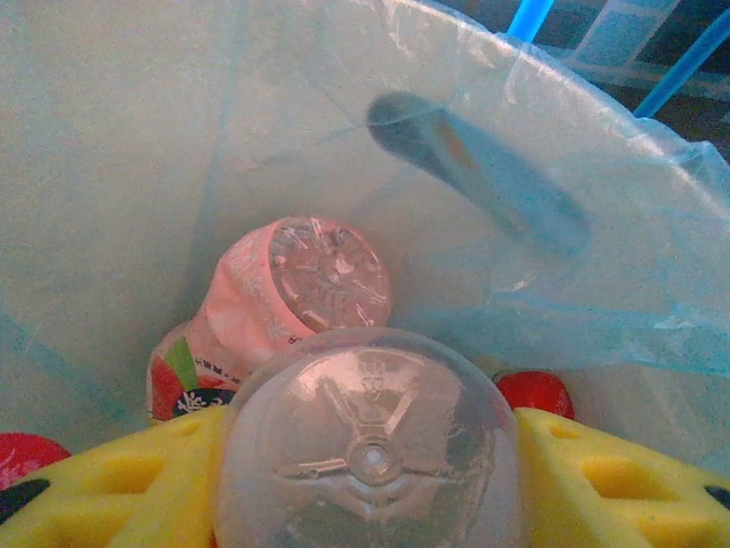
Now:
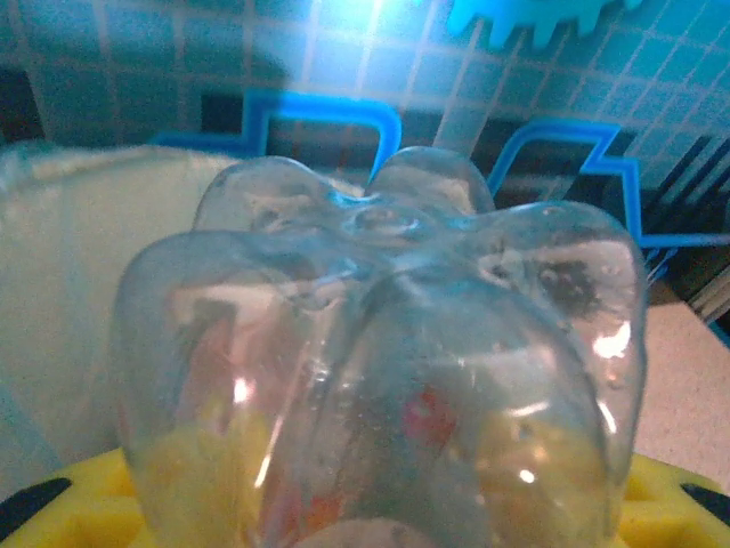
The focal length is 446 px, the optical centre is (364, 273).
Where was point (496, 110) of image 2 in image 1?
out of view
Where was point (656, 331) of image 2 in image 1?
out of view
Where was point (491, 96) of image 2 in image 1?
out of view
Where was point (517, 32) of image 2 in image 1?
out of view
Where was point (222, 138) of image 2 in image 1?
out of view
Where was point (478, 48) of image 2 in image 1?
out of view
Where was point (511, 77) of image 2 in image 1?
out of view
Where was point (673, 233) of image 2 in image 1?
out of view
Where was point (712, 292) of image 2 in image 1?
out of view
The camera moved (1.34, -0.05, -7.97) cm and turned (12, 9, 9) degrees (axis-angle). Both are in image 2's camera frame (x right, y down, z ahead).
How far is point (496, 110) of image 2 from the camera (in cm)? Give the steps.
Same point in image 1: out of view, so can't triangulate
Estimated depth ≈ 34.9 cm
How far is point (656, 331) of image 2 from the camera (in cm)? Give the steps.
Same point in image 1: out of view, so can't triangulate
Estimated depth ≈ 68.1 cm
